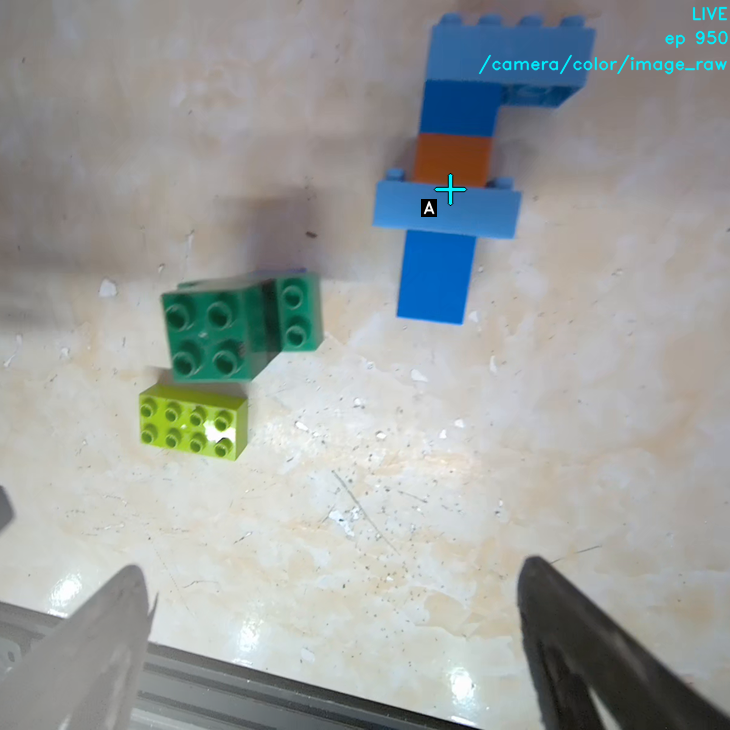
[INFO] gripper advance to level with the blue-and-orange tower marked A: 13.0 centimeters.
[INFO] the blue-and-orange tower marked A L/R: Right.
